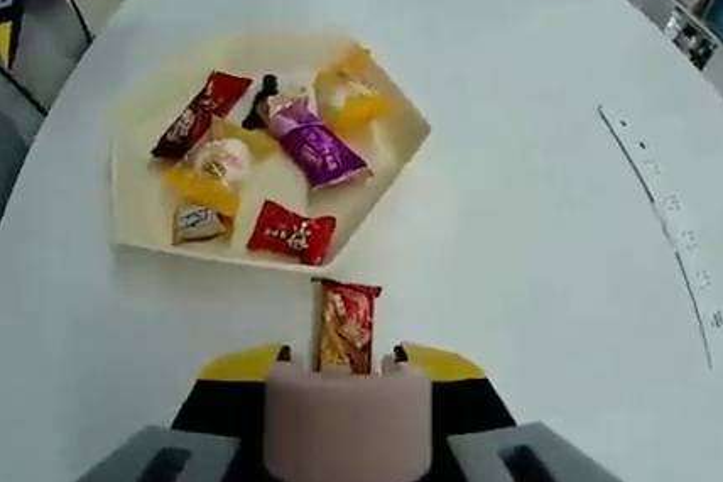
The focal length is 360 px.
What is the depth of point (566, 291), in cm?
19.5
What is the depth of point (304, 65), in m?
0.28
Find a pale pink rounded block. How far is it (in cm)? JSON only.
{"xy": [345, 437], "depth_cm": 5.2}
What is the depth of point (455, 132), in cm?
26.8
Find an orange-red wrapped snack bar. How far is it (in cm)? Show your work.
Pixel: (348, 320)
Endpoints: (320, 324), (374, 330)
Size in the image = sqrt((374 - 320)^2 + (330 - 324)^2) = 54 px
Actual size ≈ 2.8 cm
Distance from the camera = focal length * actual size / size in the image = 360 * 2.8 / 54 = 18.7 cm
